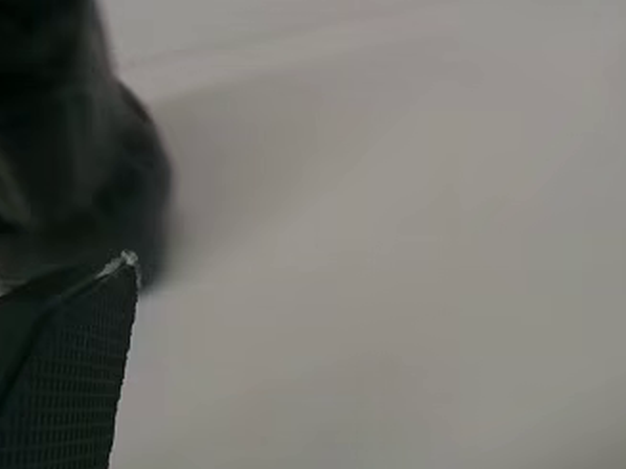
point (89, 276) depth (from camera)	88 millimetres
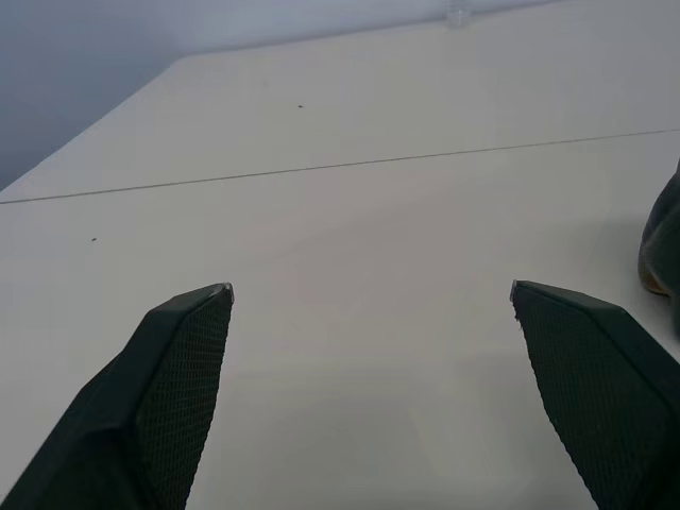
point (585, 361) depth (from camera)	72 millimetres
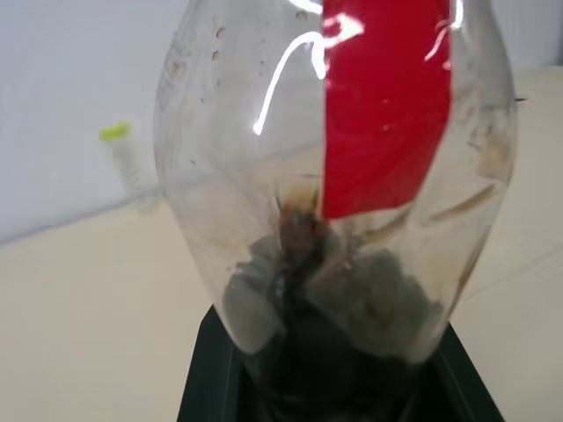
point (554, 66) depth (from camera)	782 millimetres
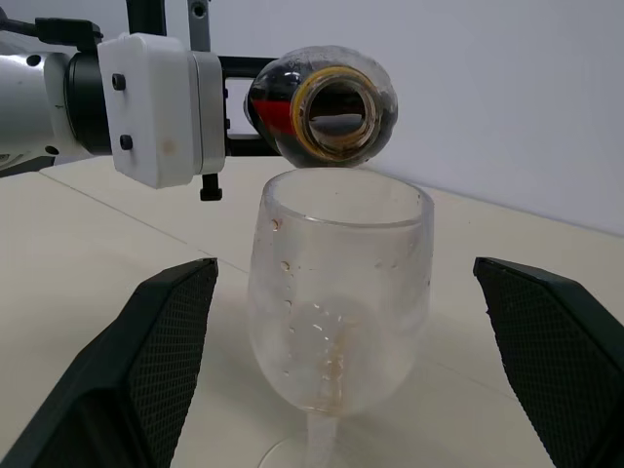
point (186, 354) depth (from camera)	80 millimetres
